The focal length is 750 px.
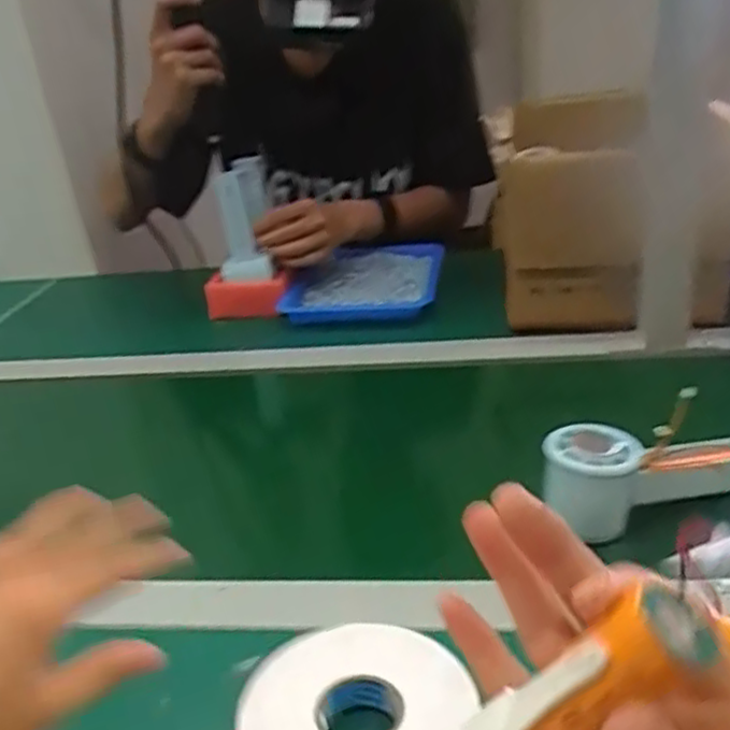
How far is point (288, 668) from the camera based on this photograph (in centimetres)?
39.0

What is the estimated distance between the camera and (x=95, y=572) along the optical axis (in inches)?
13.20

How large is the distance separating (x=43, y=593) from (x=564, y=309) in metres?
0.601

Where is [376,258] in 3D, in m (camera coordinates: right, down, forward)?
(0.016, -0.140, 0.995)

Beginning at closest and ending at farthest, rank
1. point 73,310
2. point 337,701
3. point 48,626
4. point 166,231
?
point 48,626, point 337,701, point 73,310, point 166,231

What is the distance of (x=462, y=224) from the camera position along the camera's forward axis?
1.075m

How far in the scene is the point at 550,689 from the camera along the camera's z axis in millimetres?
177

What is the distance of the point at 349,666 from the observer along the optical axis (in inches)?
15.14

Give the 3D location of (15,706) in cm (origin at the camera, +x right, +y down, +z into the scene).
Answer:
(-13.7, 13.4, 29.3)

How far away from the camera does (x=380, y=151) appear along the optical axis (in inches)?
43.01

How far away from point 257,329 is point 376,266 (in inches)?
7.59

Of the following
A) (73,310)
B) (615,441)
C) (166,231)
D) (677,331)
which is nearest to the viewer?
(615,441)

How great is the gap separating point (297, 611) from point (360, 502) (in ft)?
2.387

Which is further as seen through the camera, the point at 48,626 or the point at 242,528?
the point at 242,528

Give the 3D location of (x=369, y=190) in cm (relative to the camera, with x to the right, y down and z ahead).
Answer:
(0.6, -23.7, 103.4)

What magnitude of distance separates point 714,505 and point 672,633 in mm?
395

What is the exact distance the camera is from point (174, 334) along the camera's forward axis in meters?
0.868

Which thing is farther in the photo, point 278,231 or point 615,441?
point 278,231

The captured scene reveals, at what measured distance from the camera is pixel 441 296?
82.3cm

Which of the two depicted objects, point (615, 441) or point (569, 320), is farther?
point (569, 320)

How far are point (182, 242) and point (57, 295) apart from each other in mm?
213

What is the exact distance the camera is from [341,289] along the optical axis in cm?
93.1

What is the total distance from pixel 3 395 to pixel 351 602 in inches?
22.33
